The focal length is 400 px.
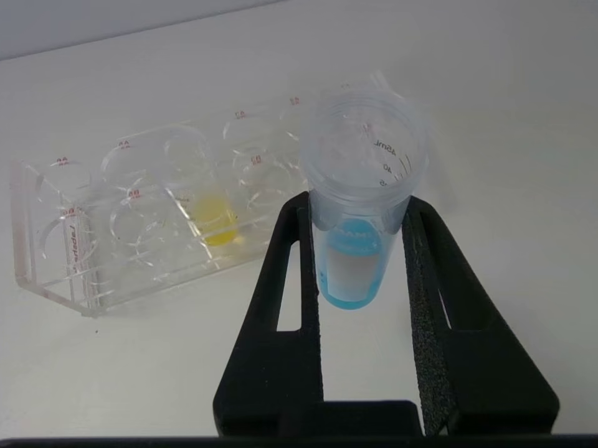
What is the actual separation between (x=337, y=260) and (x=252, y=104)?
0.869 ft

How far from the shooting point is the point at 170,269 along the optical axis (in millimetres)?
296

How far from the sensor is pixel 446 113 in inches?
14.06

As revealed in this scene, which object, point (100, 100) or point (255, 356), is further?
point (100, 100)

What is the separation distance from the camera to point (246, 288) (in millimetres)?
292

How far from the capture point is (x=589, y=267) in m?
0.297

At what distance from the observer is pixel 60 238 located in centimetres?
30.8

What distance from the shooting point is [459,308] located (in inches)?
3.32

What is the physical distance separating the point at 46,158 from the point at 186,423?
9.29 inches

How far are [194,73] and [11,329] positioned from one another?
248 millimetres

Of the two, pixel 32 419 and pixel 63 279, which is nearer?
pixel 32 419

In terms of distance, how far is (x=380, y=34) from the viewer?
396 mm

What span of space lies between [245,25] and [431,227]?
1.192 feet

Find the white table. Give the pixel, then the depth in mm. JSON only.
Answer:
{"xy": [554, 218], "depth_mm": 314}

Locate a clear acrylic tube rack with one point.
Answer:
(118,231)

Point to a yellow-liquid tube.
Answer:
(215,218)

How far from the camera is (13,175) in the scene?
0.327m

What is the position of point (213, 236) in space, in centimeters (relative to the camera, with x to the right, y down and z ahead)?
(-5.5, 0.8, 26.6)

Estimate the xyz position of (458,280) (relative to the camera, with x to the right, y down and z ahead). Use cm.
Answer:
(3.6, 1.3, 8.9)

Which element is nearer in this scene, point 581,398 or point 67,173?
point 581,398
